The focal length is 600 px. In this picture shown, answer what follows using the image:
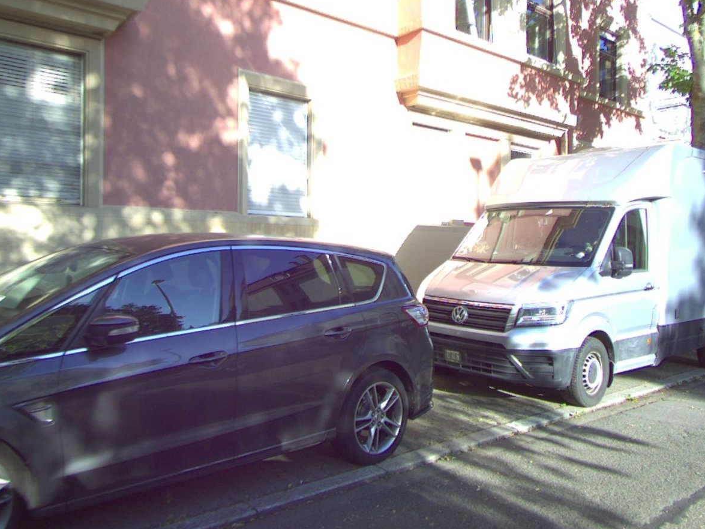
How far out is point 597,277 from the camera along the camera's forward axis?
6.48 metres

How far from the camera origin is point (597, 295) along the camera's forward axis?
6.46 metres

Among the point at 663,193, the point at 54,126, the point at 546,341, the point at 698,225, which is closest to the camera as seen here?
the point at 546,341

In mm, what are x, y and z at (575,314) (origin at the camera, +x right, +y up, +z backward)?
(2167, -470, -6212)

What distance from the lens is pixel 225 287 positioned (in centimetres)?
372

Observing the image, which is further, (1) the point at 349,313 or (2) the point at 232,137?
(2) the point at 232,137

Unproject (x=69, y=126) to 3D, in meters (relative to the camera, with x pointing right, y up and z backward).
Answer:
(-3.32, 1.56, -6.61)

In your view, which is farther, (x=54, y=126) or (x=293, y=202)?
(x=293, y=202)

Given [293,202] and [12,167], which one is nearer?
[12,167]

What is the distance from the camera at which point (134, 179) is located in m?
7.04

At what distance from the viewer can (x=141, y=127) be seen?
7.10 m

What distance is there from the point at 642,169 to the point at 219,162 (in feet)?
16.8

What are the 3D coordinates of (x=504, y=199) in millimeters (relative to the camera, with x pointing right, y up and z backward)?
(1924, 820, -7979)

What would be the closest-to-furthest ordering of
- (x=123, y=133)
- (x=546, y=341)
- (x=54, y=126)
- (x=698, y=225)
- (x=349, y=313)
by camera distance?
(x=349, y=313) → (x=546, y=341) → (x=54, y=126) → (x=123, y=133) → (x=698, y=225)

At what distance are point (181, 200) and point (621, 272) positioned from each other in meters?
5.19

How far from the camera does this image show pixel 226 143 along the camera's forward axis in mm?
7932

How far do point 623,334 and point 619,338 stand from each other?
0.34m

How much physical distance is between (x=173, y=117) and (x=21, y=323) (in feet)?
16.6

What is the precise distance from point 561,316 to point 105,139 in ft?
17.5

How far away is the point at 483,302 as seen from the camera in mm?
6439

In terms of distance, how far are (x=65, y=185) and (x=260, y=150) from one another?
286cm

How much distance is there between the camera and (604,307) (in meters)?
6.54

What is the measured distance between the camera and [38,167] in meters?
6.38
